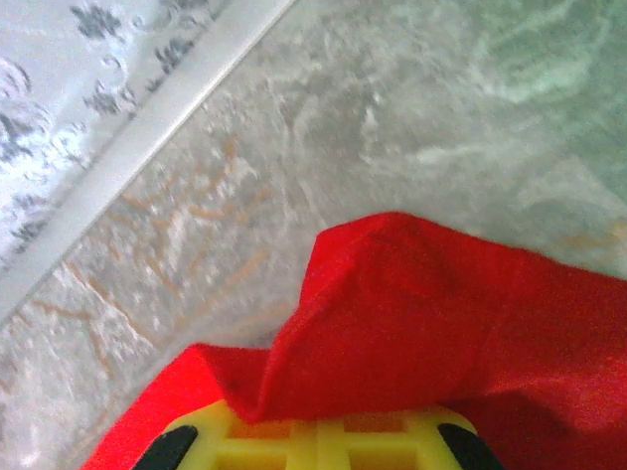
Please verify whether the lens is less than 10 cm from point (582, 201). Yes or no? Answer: yes
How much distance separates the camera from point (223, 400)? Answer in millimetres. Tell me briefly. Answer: Measured from the camera, point (223, 400) is 73 mm away.
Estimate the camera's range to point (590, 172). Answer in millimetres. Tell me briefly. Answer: In this image, the depth of point (590, 172) is roughly 75 mm.
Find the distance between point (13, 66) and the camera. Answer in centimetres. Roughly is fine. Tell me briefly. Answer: Point (13, 66) appears at a camera distance of 12 cm.
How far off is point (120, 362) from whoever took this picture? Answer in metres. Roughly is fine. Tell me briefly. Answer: Looking through the camera, point (120, 362) is about 0.13 m away.
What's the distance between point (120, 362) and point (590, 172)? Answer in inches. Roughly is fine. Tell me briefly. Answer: Point (120, 362) and point (590, 172) are 6 in apart.
